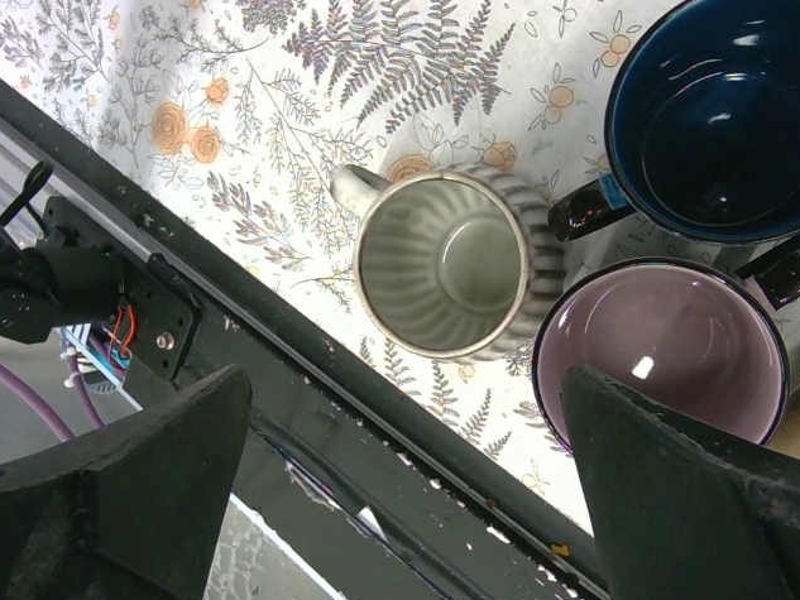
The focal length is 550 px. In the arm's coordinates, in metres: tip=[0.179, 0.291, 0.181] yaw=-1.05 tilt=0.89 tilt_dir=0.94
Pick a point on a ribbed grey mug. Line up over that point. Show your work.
Ribbed grey mug: at (460, 272)
Spot straight below the gripper: (512, 332)
Offset right in the image ≈ -0.052 m
Offset up in the image ≈ 0.025 m
Image right, in the arm's axes = (cos(yaw), sin(yaw)) = (cos(-1.05), sin(-1.05)) = (0.498, -0.867)
Image up, in the arm's axes = (-sin(yaw), cos(yaw)) = (0.867, 0.498)
Move = offset right × image right + offset up × image up = -0.052 × (0.498, -0.867) + 0.025 × (0.867, 0.498) = (-0.004, 0.058) m
Goal = tip + move = (0.179, 0.291) + (-0.004, 0.058) = (0.175, 0.349) m
Distance to move = √((-0.004)² + 0.058²) = 0.058 m
Lined up to begin with (within 0.02 m)? 0.058 ≥ 0.02, so no
